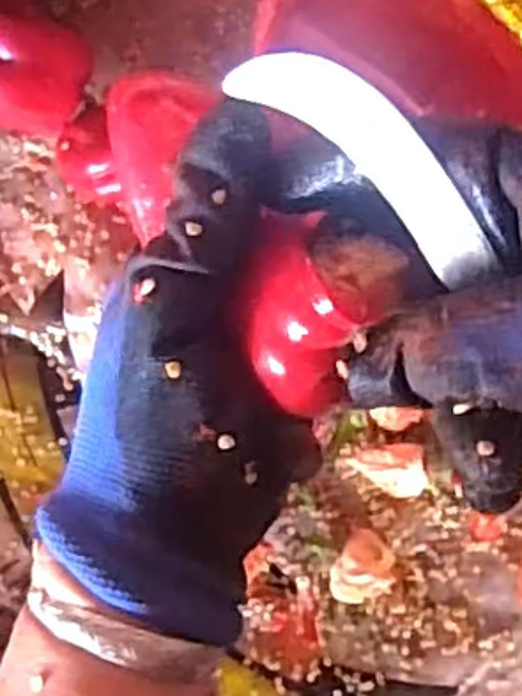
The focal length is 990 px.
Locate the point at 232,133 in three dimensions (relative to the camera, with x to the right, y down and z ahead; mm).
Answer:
(-8, -62, 285)

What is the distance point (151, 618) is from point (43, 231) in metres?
0.387

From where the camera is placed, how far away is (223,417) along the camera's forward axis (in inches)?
11.33

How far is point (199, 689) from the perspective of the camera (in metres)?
0.289

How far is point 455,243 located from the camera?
27.1cm

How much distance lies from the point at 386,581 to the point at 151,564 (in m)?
0.327

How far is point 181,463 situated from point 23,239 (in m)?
0.381

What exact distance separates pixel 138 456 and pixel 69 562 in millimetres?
35

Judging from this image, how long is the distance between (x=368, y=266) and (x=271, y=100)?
55 millimetres

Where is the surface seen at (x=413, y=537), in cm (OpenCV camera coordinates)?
(9.0, 11.2, 60.1)

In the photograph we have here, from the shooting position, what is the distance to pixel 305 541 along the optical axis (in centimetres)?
60.6

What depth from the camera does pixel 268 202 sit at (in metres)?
0.293

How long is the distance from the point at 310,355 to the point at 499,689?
383 mm

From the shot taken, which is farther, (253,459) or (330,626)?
(330,626)

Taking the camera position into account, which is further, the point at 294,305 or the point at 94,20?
the point at 94,20

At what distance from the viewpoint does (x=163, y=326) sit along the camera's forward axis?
279 millimetres

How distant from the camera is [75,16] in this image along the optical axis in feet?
2.029

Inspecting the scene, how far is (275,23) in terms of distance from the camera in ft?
1.150

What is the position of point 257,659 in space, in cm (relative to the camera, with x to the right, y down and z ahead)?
(-0.3, 18.6, 60.6)

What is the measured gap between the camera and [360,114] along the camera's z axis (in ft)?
0.859

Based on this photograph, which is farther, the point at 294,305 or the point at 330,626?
the point at 330,626
